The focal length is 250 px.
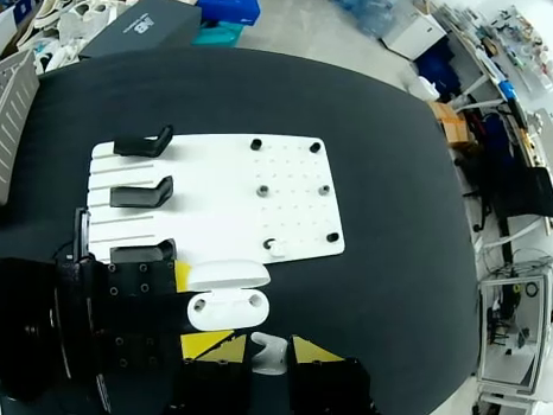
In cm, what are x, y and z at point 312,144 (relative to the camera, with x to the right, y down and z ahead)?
(4.9, -8.7, 33.1)

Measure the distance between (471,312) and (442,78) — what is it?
2576mm

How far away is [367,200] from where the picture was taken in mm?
349

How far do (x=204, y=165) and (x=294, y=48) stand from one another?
1.746 meters

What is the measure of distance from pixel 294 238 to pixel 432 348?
332mm

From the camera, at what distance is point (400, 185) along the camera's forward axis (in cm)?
38.6

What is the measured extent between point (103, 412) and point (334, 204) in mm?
323

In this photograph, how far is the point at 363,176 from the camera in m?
0.359

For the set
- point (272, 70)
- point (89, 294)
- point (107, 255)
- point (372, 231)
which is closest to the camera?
point (89, 294)

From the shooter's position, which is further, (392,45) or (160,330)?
(392,45)

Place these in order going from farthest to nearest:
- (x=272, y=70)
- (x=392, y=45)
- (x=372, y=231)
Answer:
(x=392, y=45) > (x=272, y=70) > (x=372, y=231)

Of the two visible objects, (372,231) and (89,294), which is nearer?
(89,294)

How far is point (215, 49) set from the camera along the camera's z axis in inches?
13.64

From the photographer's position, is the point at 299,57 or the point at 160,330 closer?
the point at 160,330

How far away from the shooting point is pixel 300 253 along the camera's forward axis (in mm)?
283

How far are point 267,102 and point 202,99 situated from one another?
92 mm

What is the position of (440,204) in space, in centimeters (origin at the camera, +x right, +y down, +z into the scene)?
(32.4, -1.7, 42.0)

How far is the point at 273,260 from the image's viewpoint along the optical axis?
0.272 meters

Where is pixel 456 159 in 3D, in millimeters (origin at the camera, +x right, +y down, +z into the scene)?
(1630, -503, 1837)

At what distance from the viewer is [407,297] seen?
332 mm

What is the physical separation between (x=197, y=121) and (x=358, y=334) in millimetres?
349

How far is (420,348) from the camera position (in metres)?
0.319

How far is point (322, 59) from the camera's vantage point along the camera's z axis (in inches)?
64.05
